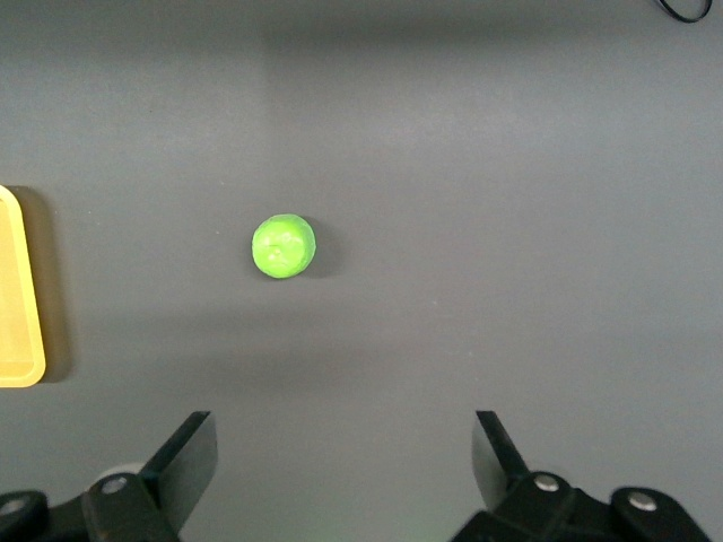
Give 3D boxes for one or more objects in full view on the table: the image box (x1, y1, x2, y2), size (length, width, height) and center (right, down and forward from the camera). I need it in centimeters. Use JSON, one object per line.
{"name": "green ball", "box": [252, 215, 316, 279], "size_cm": [7.1, 6.9, 5.9], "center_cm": [-9.0, -3.1, 52.5]}

